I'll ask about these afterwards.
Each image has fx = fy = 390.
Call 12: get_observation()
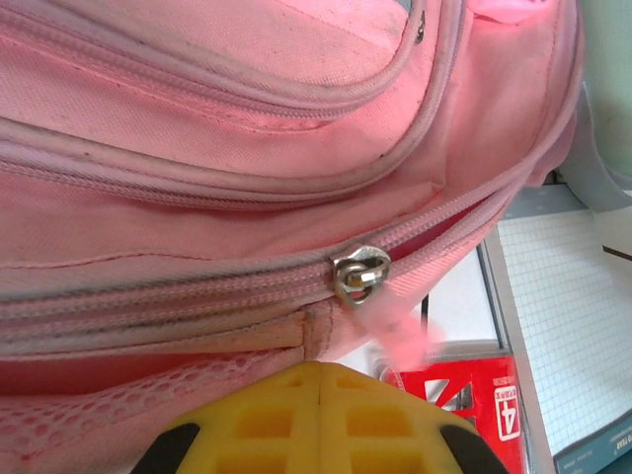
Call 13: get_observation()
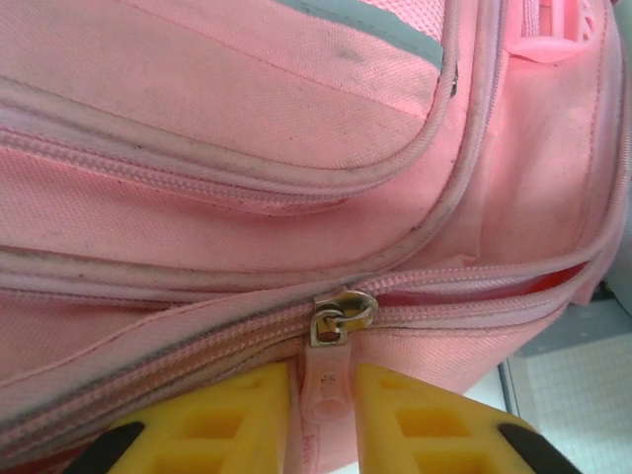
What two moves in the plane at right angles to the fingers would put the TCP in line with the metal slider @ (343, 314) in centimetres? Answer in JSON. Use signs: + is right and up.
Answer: {"right_cm": 0.5, "up_cm": 2.1}
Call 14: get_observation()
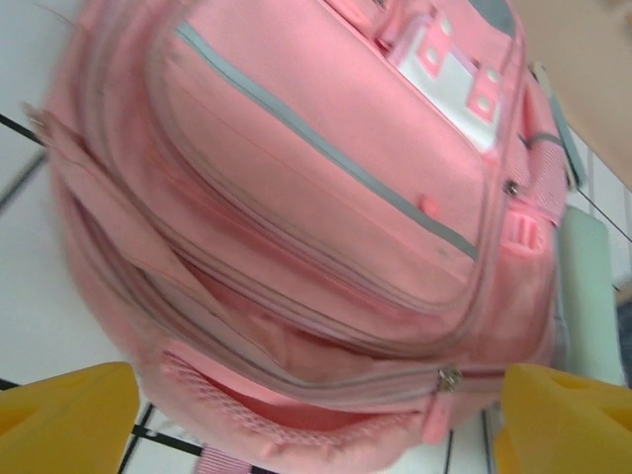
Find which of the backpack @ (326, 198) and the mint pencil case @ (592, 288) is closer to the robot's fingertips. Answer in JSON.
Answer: {"estimate": "backpack"}
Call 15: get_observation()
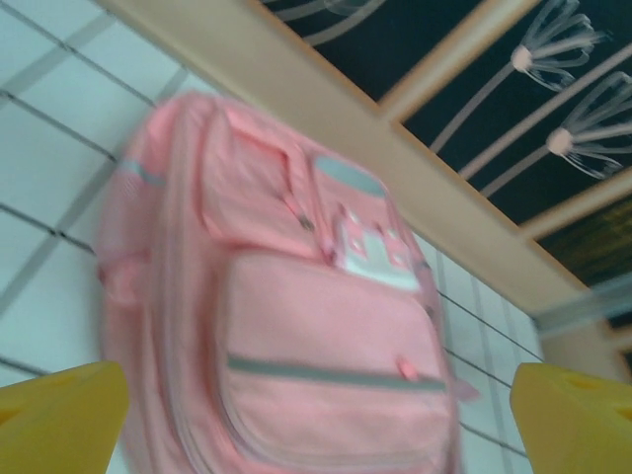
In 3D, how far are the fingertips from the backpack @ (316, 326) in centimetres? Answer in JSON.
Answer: {"estimate_cm": 20.2}
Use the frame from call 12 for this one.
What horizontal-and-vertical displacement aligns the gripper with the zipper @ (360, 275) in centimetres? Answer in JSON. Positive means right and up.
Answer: {"right_cm": 0.9, "up_cm": 2.5}
